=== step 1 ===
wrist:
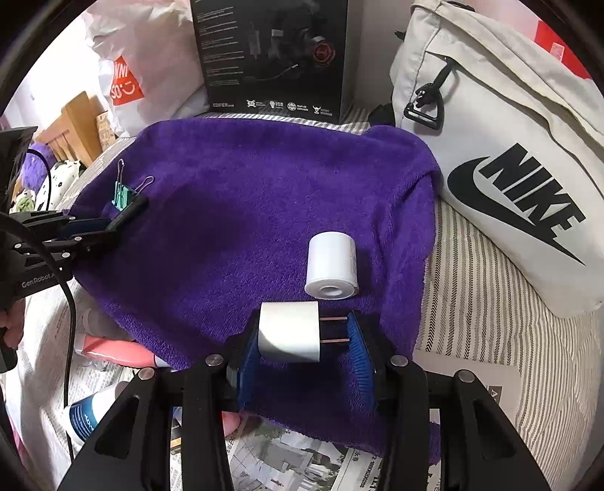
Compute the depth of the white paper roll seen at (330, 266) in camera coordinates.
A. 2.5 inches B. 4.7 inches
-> B
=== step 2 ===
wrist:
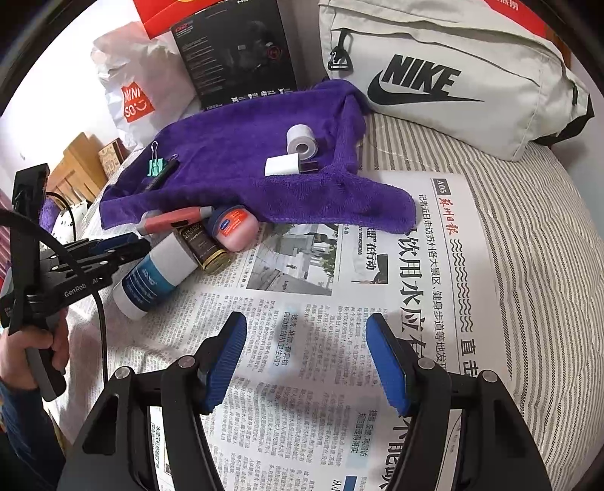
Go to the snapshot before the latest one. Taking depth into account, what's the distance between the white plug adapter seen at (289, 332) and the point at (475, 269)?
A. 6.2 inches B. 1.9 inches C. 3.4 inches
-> A
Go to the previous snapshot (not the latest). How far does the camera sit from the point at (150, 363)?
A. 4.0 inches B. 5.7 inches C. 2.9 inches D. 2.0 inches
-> A
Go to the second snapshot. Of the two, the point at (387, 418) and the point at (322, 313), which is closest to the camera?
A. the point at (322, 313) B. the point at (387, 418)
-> B
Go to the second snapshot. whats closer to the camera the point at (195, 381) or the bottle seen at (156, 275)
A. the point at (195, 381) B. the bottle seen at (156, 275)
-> A
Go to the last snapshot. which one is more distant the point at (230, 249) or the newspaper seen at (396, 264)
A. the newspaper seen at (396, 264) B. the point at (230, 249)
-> B
